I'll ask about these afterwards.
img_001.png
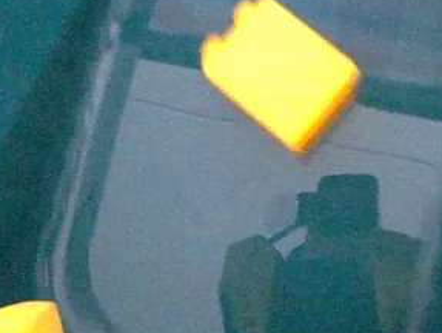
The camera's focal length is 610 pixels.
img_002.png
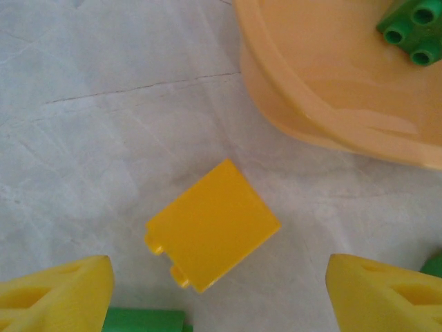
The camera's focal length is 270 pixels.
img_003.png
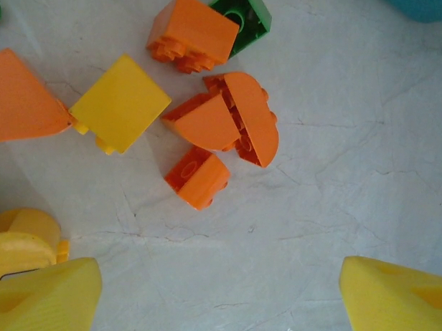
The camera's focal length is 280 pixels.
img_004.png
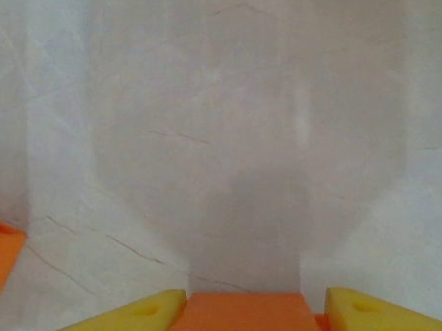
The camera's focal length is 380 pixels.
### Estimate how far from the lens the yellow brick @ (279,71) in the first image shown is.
18.5 cm

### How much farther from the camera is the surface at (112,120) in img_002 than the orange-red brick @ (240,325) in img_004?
5.2 cm

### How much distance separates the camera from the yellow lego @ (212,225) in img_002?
9.8 cm

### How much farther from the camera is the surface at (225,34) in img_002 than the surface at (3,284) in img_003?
5.9 cm

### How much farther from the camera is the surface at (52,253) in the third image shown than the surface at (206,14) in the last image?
2.6 cm

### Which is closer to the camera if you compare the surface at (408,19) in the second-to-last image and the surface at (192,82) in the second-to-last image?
the surface at (192,82) in the second-to-last image

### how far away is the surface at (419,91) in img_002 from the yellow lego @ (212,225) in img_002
12.1 cm

